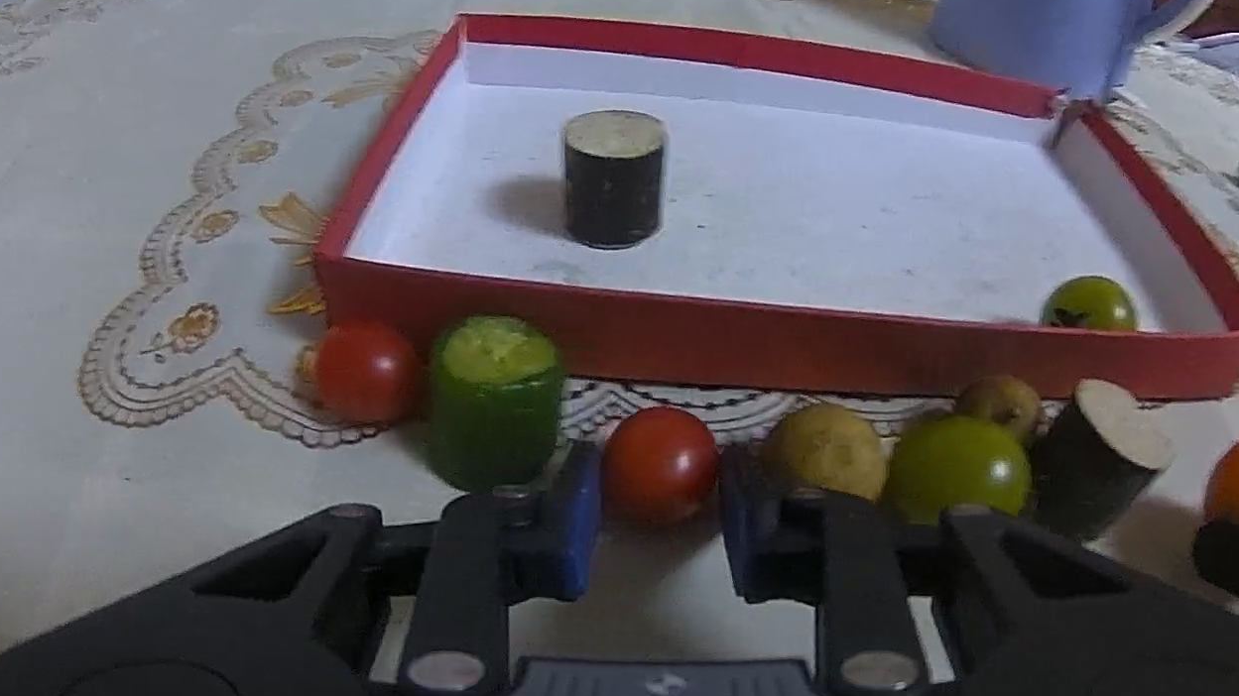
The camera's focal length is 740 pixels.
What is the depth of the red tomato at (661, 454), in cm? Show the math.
Physical span ≈ 2.4 cm
Opposite edges: (657, 526), (664, 407)
Apparent span = √((664 - 657)² + (526 - 407)²) = 119 px
Distance = focal length · physical span / apparent span = 740 · 2.4 / 119 = 14.9 cm
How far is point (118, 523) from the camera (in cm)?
13.4
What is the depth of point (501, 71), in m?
0.327
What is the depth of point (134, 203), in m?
0.230
